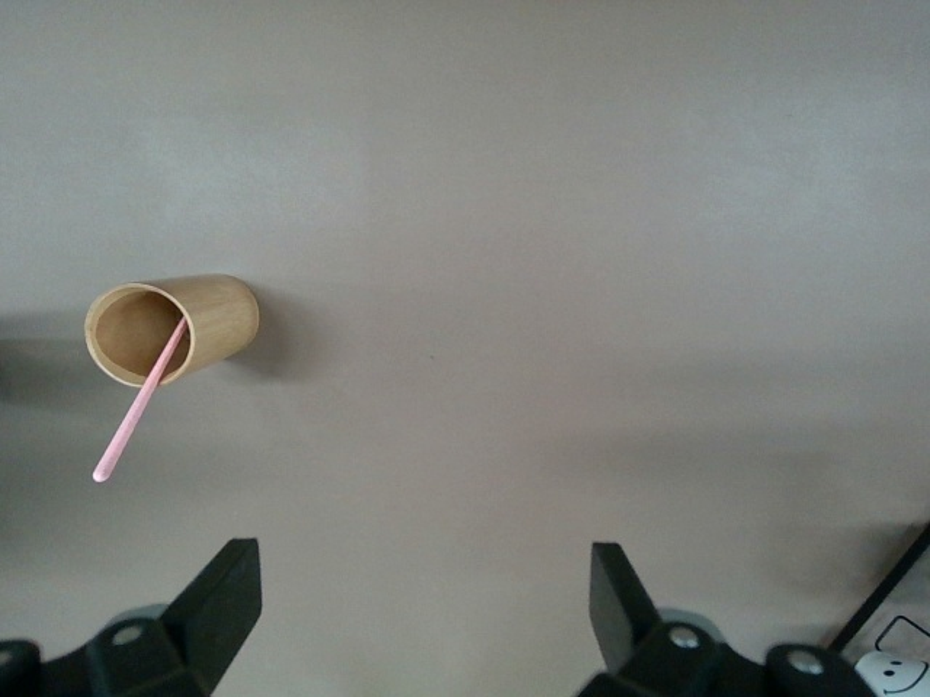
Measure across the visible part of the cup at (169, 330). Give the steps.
Real size ≈ 13.8 cm
Opposite edges: (87, 339), (257, 322)
Size in the image = √((257 − 87)² + (339 − 322)²) = 171 px
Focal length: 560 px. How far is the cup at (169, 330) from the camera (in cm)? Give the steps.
Distance = focal length × real size / size in the image = 560 × 13.8 / 171 = 45.2 cm
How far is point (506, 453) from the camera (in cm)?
55.8
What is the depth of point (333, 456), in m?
0.563
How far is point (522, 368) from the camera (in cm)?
54.0
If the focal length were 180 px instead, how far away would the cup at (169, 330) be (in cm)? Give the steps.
Distance = focal length × real size / size in the image = 180 × 13.8 / 171 = 14.5 cm
